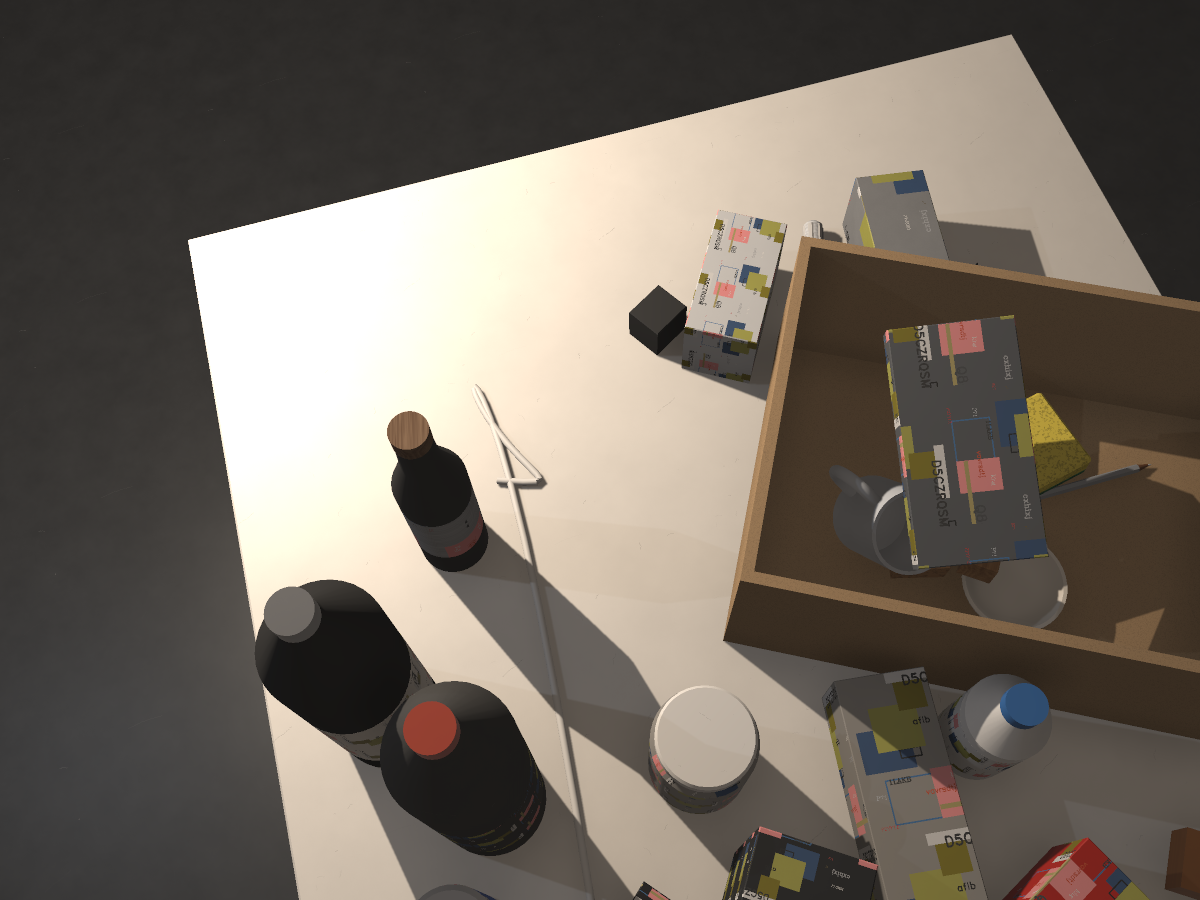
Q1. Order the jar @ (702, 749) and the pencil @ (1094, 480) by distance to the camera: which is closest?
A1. Of the two, the jar @ (702, 749) and the pencil @ (1094, 480), the one nearest the camera is the jar.

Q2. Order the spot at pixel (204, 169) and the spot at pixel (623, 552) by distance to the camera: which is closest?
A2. Of the two, the spot at pixel (204, 169) and the spot at pixel (623, 552), the one nearest the camera is the spot at pixel (623, 552).

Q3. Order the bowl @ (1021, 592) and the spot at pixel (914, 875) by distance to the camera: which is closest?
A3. Of the two, the bowl @ (1021, 592) and the spot at pixel (914, 875), the one nearest the camera is the spot at pixel (914, 875).

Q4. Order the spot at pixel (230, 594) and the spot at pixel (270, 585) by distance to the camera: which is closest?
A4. Of the two, the spot at pixel (230, 594) and the spot at pixel (270, 585), the one nearest the camera is the spot at pixel (270, 585).

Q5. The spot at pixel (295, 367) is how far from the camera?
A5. The image puts the spot at pixel (295, 367) at a depth of 1.093 metres.

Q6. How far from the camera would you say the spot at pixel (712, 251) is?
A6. The depth of the spot at pixel (712, 251) is 1.042 metres.

